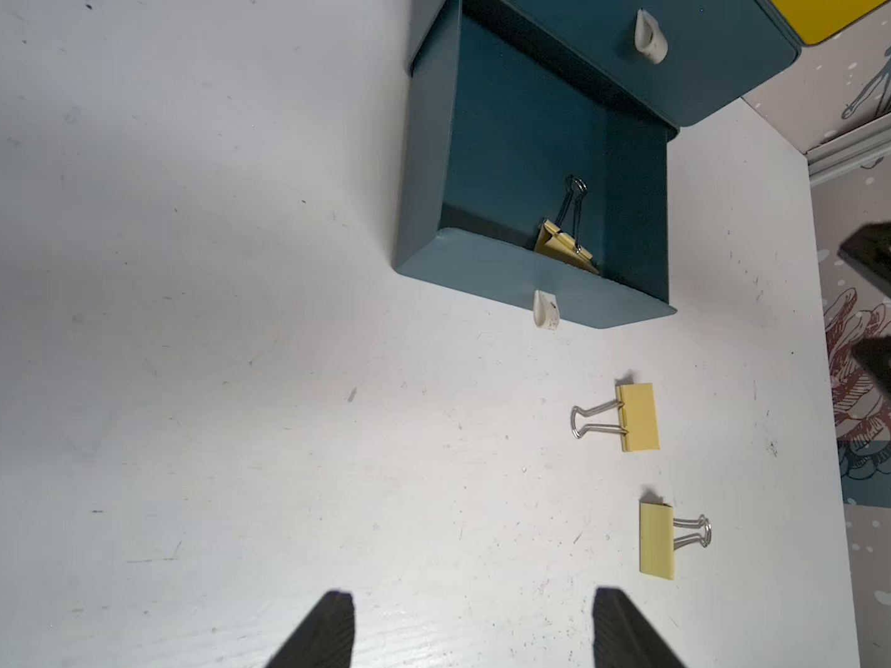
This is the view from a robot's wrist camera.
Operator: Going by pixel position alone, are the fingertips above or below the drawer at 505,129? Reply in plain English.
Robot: In the 2D image, the fingertips are below the drawer at 505,129.
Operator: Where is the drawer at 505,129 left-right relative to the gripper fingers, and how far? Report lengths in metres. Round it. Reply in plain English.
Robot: To be in line with the drawer at 505,129, the fingertips should slide 0.02 m to the right.
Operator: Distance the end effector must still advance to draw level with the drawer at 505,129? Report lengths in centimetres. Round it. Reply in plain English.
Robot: Along the tool axis, the drawer at 505,129 sits beyond the tool tip by 29 cm.
